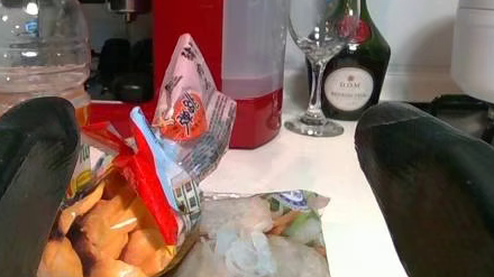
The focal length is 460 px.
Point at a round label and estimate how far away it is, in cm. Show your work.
Location: (347, 85)
Endpoints: (325, 89), (372, 89)
Apparent size = 372 − 325 = 47 px
True size ≈ 5.7 cm
Depth = focal length × true size / apparent size = 460 × 5.7 / 47 = 55.8 cm
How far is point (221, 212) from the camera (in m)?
0.231
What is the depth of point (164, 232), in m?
0.175
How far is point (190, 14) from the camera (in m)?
0.445
